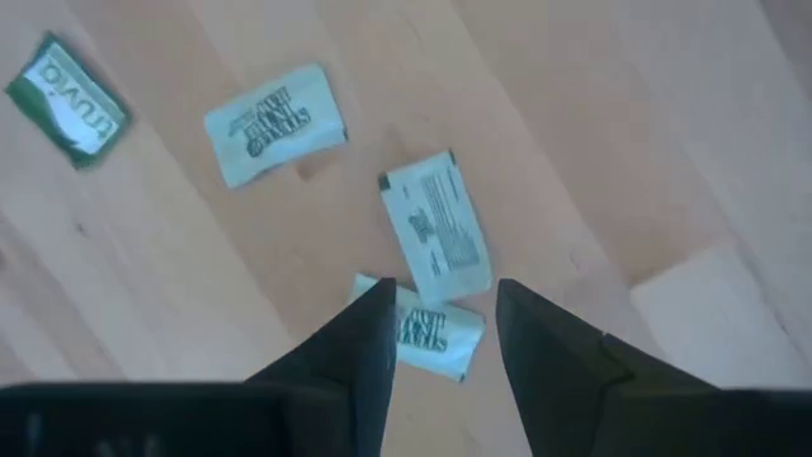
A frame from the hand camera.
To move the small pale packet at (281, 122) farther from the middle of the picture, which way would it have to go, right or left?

Left.

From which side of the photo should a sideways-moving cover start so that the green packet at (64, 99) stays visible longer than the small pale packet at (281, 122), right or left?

Right.

